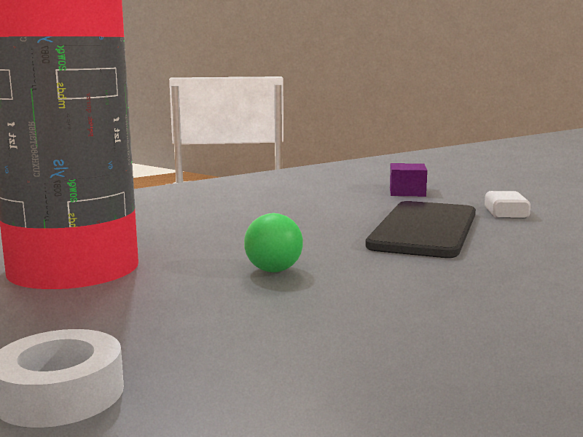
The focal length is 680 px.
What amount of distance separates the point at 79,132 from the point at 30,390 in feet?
0.62

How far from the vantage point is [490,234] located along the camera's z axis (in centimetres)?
55.0

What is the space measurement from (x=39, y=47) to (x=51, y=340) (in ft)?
0.59

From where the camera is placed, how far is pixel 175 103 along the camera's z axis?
2.50 m

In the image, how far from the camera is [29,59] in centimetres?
39.6

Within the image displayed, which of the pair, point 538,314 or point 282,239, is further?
point 282,239

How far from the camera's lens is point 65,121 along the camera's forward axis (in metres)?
0.41

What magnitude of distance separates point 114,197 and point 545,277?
0.29 metres

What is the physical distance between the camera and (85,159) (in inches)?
16.49

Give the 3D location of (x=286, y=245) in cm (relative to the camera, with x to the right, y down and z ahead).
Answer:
(-0.3, 1.8, 44.2)

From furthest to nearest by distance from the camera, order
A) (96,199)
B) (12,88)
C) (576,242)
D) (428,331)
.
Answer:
(576,242) → (96,199) → (12,88) → (428,331)

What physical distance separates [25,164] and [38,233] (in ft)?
0.14

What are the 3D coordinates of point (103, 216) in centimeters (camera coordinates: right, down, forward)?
(-12.0, -0.1, 43.4)

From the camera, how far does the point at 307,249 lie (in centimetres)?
51.3

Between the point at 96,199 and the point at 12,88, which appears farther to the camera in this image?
the point at 96,199

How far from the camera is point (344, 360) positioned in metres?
0.33

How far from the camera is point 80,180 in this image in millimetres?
420
